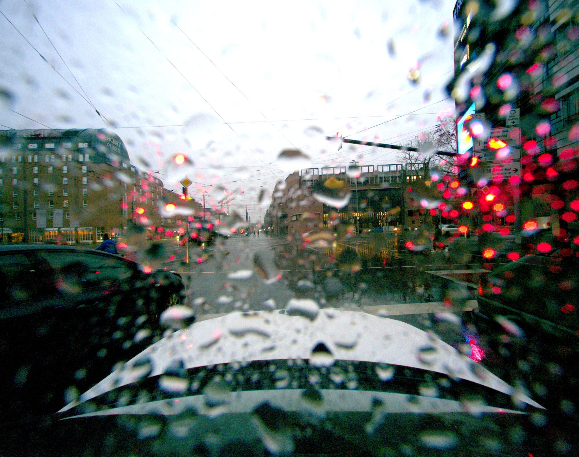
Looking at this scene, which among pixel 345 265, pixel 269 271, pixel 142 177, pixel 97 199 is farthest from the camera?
pixel 97 199

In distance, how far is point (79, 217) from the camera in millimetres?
52335

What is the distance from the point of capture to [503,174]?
38.7 ft

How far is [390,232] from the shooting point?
42.8 metres

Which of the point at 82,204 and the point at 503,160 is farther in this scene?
the point at 82,204

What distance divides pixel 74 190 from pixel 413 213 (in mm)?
97900

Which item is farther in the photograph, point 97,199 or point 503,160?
point 97,199

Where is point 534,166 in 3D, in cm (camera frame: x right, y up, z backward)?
(1236, 308, -1111)

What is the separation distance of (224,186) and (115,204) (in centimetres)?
6254

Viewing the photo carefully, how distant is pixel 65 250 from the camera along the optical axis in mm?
2127

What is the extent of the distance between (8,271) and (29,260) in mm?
151

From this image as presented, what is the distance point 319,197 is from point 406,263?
5865cm

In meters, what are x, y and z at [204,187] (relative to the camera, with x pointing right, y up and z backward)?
(-4.49, 1.95, -10.91)

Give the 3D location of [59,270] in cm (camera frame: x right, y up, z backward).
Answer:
(-218, -40, -202)

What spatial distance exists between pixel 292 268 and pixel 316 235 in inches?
788

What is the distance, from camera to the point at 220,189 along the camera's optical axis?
11.1m

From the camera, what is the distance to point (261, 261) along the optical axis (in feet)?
33.9

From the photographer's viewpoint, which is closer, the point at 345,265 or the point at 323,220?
the point at 345,265

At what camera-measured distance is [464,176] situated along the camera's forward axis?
12637 mm

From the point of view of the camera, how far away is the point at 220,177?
11066mm

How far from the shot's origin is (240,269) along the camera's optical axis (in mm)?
8254

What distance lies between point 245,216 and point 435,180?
49163 mm

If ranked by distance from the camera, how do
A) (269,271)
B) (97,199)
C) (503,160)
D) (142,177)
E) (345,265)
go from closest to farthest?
1. (269,271)
2. (345,265)
3. (142,177)
4. (503,160)
5. (97,199)
